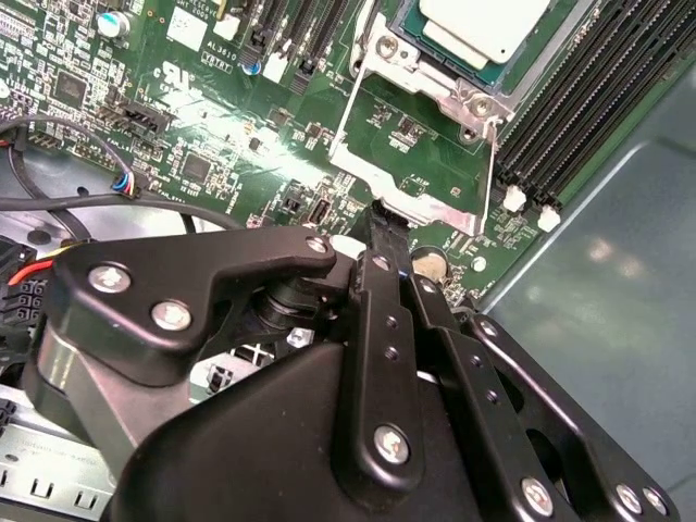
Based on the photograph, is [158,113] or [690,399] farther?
[158,113]

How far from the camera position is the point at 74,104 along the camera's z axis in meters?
0.18

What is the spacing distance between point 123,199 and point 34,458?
0.12 metres

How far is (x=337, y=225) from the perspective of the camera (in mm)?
214

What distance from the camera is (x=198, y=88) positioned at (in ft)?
0.59

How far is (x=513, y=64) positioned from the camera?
173 mm

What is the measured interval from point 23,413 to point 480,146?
0.22m

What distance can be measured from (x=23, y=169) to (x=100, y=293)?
176 millimetres

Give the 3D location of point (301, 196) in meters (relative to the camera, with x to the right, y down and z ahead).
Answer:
(-0.021, -0.030, 0.205)

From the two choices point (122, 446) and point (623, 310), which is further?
point (623, 310)

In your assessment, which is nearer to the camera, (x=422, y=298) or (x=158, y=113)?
(x=422, y=298)

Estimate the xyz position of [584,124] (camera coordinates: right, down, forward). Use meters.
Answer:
(0.103, -0.058, 0.185)

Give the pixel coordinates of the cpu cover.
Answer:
(398, 199)

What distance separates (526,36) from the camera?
0.17 meters

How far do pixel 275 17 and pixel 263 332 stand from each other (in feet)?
0.40

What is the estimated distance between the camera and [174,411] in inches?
2.63

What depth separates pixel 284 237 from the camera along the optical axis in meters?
0.11

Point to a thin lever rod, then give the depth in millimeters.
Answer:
[347, 112], 178 millimeters

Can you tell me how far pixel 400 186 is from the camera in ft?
0.67
